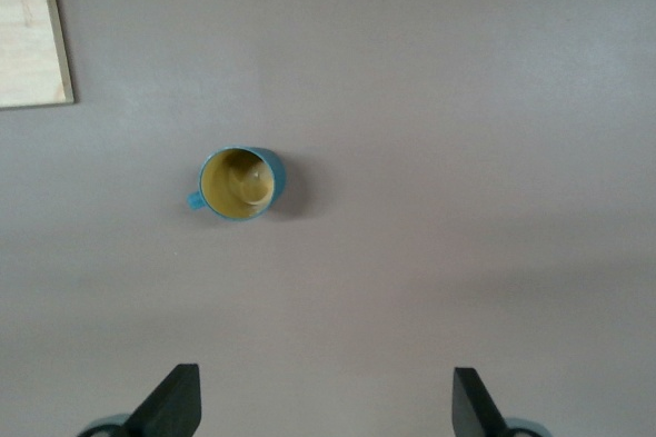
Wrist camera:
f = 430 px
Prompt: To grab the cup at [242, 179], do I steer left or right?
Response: left

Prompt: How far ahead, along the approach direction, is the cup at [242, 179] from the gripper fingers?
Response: 403 millimeters

